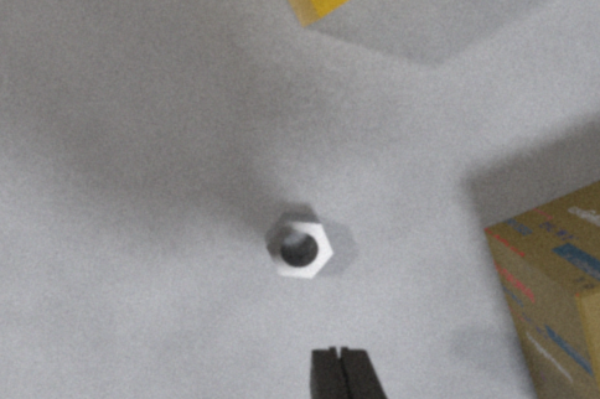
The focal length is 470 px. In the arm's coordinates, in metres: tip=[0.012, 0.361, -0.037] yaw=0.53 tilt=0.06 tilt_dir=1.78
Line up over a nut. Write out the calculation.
Nut: pixel (304, 260)
Where the gripper would land: (311, 277)
Error right in the image ~ -0.004 m
Error up in the image ~ 0.008 m
Image right, in the arm's axes = (cos(yaw), sin(yaw)) = (cos(0.53), sin(0.53)) = (0.863, 0.506)
Image up, in the arm's axes = (-sin(yaw), cos(yaw)) = (-0.506, 0.863)
Move = error right * image right + error up * image up = -0.004 * (0.863, 0.506) + 0.008 * (-0.506, 0.863) = (-0.008, 0.005) m
New position = tip + move = (0.012, 0.361) + (-0.008, 0.005) = (0.004, 0.366) m
Distance to move = sqrt((-0.008)**2 + 0.005**2) = 0.009 m
Lined up before the move (within 0.02 m)? 0.009 < 0.02, so yes
